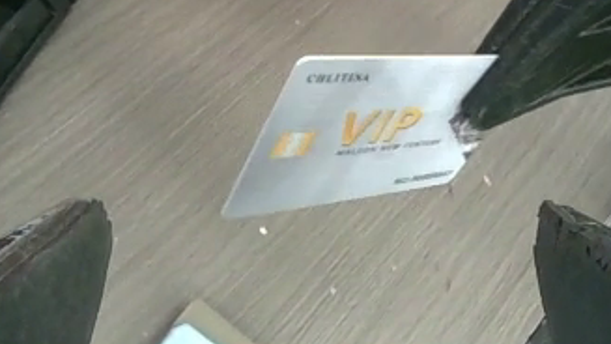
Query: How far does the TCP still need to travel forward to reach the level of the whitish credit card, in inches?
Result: Approximately 1.4 in.
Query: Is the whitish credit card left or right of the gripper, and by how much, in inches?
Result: Right: 0.4 in.
